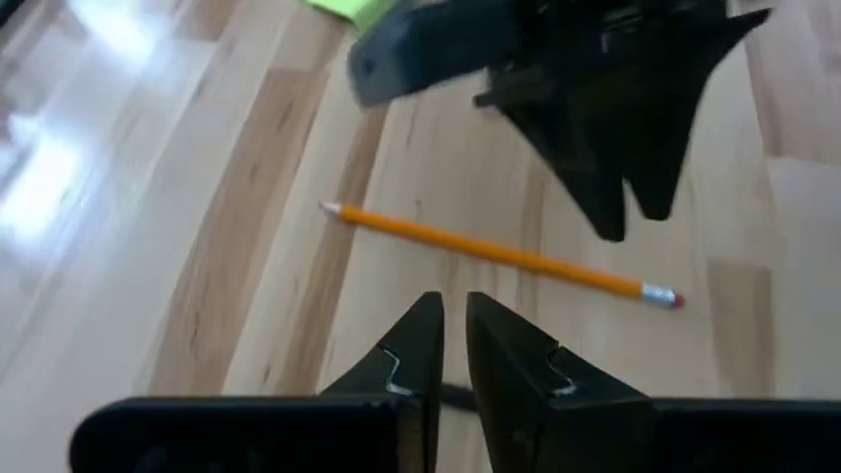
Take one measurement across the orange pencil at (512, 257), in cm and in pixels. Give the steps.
Actual size ~ 20.1 cm
Edge pixels: (320, 206), (682, 302)
Size in the image = sqrt((682 - 320)**2 + (302 - 206)**2) = 375 px
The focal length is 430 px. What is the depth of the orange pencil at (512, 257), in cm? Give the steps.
Distance = focal length * actual size / size in the image = 430 * 20.1 / 375 = 23.0 cm
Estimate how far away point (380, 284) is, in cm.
22.6
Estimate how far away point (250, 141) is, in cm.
26.7
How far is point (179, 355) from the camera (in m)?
0.213
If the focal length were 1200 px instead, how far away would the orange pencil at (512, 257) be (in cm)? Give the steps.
Distance = focal length * actual size / size in the image = 1200 * 20.1 / 375 = 64.3 cm
